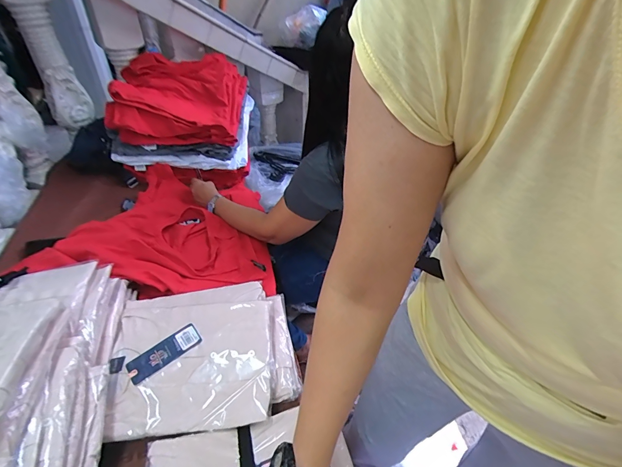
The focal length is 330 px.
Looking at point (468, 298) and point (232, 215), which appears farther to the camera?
point (232, 215)

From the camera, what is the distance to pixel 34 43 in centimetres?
100.0

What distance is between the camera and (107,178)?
3.391 feet

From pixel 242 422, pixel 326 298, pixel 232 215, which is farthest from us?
pixel 232 215

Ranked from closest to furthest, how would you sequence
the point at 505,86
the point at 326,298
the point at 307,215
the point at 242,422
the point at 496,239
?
the point at 505,86, the point at 496,239, the point at 326,298, the point at 242,422, the point at 307,215

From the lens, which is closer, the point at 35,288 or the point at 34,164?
the point at 35,288

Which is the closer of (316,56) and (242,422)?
(242,422)

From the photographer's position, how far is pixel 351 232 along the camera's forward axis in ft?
0.976

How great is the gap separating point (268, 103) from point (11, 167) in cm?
104.9

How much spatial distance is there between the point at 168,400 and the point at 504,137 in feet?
1.866

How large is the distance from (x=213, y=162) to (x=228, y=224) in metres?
0.237

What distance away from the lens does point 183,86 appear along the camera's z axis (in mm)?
1241

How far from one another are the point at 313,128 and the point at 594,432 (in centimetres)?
66.7

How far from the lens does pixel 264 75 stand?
1485mm

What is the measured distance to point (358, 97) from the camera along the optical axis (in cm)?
23.3

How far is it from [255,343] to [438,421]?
1.124 ft

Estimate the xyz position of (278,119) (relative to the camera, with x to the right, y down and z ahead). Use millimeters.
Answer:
(-168, -592, 1711)

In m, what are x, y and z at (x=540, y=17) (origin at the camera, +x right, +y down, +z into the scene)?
(0.111, -0.104, 0.159)

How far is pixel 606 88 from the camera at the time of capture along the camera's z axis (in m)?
0.157

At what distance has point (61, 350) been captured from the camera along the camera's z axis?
0.470 metres

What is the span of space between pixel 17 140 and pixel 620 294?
4.331 feet

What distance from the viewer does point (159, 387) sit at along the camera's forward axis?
531 mm

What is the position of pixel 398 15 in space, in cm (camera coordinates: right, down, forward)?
(4.8, -12.0, 18.3)
